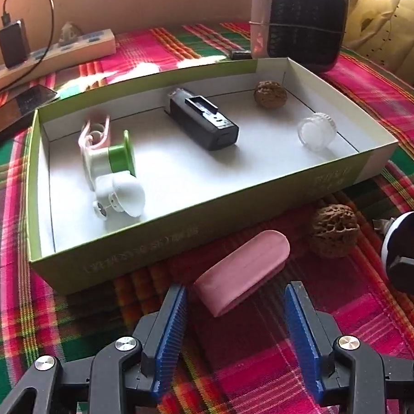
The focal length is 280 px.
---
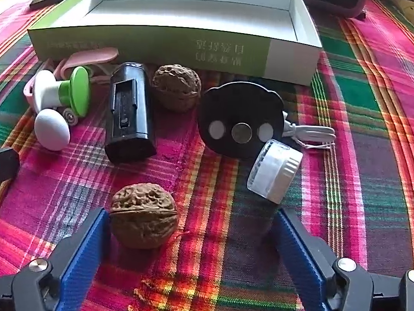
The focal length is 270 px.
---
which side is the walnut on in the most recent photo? Left.
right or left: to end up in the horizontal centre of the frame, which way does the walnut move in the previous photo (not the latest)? Left.
